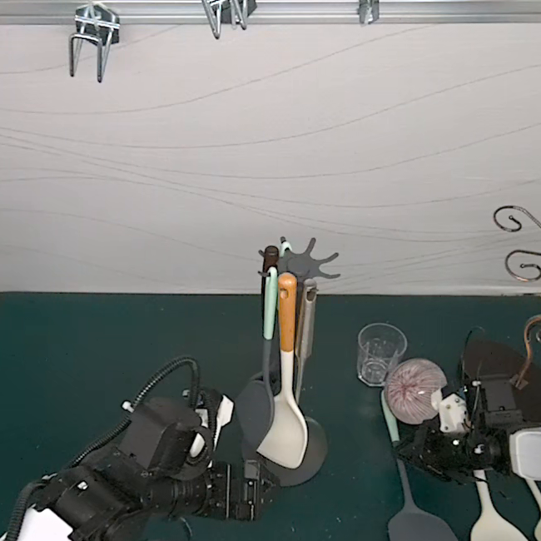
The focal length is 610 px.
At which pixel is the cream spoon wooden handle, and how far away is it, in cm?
(286, 445), 89.5 cm
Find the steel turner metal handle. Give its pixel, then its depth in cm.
(307, 299), 70.4 cm
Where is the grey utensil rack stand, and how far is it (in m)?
(304, 265), 0.715 m
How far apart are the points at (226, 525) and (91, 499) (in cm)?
17.6
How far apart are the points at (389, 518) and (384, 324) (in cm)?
34.4
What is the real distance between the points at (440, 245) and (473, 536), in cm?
57.9
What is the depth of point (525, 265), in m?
0.822
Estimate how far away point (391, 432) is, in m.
1.025
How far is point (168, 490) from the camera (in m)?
0.626
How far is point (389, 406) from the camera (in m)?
1.046
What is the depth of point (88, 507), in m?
0.536
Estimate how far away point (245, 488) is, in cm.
67.6
